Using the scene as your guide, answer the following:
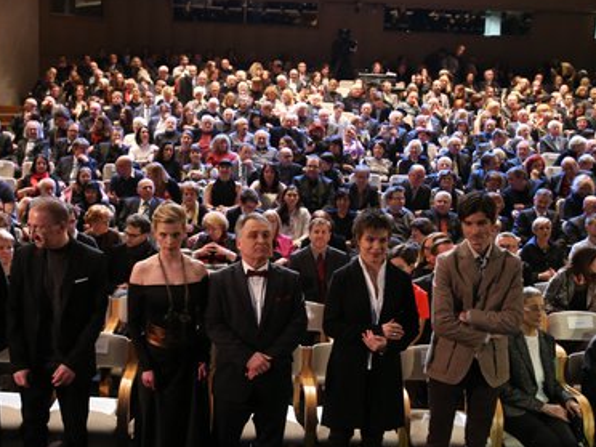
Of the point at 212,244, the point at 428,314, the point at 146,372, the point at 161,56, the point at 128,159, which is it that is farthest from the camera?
the point at 161,56

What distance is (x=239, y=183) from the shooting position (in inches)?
299

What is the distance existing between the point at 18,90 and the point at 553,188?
9.24 meters

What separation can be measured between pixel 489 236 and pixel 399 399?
0.77 meters

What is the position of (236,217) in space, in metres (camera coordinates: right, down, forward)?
(-0.48, -0.05, 6.36)

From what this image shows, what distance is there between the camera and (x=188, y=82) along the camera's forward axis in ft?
39.1

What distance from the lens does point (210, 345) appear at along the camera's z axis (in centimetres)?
341

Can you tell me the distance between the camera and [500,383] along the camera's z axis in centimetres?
347

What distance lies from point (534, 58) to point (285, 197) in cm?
1179

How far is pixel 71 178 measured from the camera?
7.49 m

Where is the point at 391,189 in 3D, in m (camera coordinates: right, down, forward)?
(0.74, -0.27, 6.69)

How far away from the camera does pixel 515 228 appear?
6.93 meters

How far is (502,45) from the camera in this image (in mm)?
16708

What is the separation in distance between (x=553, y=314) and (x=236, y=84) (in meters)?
7.51

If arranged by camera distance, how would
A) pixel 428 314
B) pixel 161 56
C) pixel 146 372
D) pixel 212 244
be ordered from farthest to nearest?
pixel 161 56 > pixel 212 244 > pixel 428 314 > pixel 146 372

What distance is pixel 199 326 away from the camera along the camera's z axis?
332 centimetres

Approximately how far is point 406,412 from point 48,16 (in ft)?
42.4

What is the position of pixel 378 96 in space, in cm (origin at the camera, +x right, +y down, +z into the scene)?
(111, -176, 1169)

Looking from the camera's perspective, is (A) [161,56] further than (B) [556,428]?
Yes

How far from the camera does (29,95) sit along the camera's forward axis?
12.2 m

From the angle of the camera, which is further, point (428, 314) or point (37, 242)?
point (428, 314)

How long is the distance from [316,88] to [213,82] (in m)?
1.87

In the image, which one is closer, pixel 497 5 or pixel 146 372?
pixel 146 372
